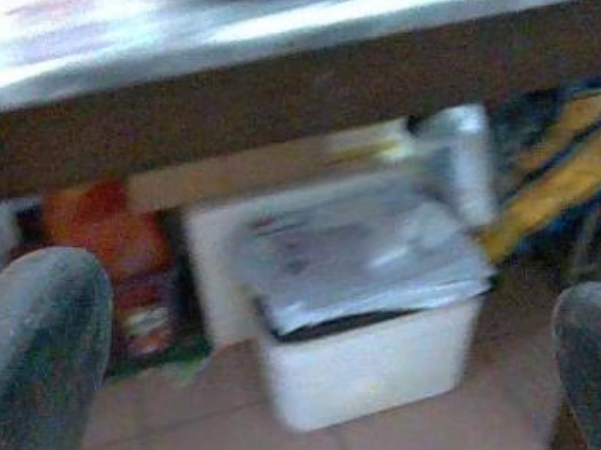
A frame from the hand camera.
[INFO] camera proximity the spot at column 11, row 418 vs the spot at column 285, row 239: the spot at column 11, row 418
[INFO] the spot at column 145, row 0 to the spot at column 9, row 371 straight line: 463mm
[INFO] camera depth of the spot at column 145, row 0: 491mm
[INFO] closest to lens, the spot at column 289, row 181 or the spot at column 9, row 371: the spot at column 9, row 371
[INFO] the spot at column 375, row 433 depth from viewpoint: 1015mm
[INFO] depth of the spot at column 366, row 354: 955mm
